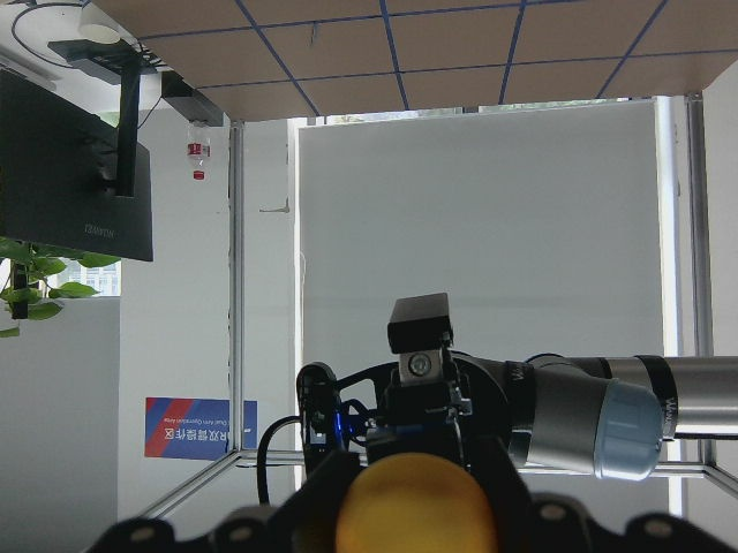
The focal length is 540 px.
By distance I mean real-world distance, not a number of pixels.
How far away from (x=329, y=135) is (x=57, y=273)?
159.2cm

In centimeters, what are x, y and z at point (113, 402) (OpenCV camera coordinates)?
(-128.0, 62.2, 266.3)

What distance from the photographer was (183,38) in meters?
0.989

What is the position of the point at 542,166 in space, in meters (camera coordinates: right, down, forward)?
(0.797, -0.518, 2.483)

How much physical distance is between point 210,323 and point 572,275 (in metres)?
1.699

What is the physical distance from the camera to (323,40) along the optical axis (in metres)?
1.017

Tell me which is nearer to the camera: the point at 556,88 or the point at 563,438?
the point at 563,438

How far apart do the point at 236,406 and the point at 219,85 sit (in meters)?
0.772

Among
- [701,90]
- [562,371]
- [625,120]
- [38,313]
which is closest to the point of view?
[562,371]

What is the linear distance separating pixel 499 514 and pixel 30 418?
3210 millimetres

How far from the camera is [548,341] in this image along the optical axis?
8.080 ft

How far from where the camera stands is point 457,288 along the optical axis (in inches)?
99.10

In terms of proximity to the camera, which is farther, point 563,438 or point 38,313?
point 38,313

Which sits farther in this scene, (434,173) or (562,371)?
(434,173)

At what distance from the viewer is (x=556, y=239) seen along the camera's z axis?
97.20 inches

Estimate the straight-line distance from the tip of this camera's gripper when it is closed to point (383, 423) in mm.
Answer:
41

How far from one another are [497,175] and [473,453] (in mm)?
2479

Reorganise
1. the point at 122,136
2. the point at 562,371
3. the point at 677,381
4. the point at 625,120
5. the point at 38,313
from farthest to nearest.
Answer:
the point at 38,313 > the point at 625,120 > the point at 122,136 > the point at 677,381 > the point at 562,371

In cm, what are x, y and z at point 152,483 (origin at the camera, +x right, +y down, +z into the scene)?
(-103.3, 97.5, 253.5)

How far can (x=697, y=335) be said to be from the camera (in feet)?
4.211

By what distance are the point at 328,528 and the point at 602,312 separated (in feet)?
8.371

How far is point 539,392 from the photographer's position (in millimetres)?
364

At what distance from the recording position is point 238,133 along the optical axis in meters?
1.402

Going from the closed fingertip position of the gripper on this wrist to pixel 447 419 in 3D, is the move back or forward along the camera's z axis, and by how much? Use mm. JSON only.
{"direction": "forward", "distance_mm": 38}

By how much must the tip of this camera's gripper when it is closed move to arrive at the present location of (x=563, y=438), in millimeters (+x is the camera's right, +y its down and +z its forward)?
(116, 49, 197)

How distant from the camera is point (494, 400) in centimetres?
34.0

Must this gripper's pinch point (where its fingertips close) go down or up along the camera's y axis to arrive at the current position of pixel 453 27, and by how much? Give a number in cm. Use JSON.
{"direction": "up", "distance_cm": 51.6}
